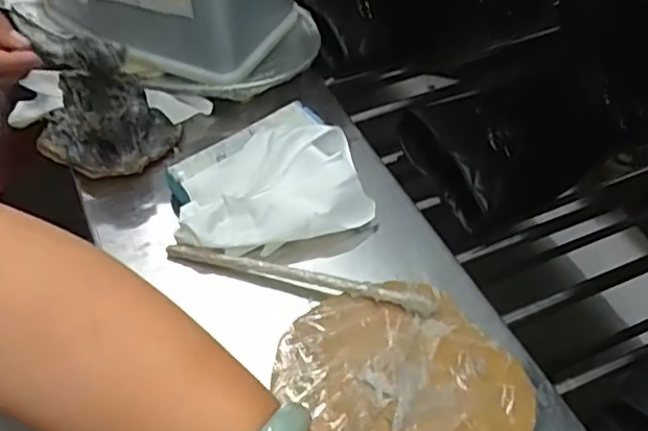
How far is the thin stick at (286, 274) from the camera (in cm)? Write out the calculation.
Opposite edges: (169, 247), (436, 307)
True size ≈ 19.2 cm
Size in pixels = sqrt((436 - 169)^2 + (307 - 247)^2) = 274 px
Focal length ≈ 640 px
Distance = focal length * true size / size in pixels = 640 * 19.2 / 274 = 44.8 cm
